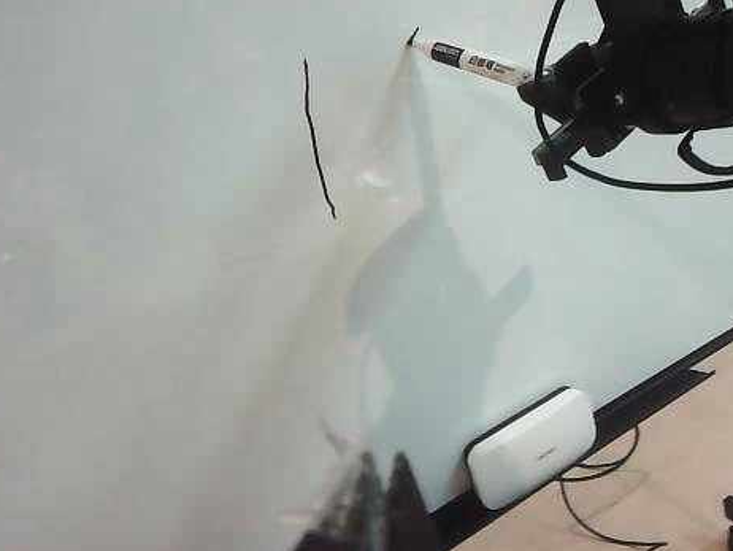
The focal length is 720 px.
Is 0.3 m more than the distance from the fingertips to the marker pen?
no
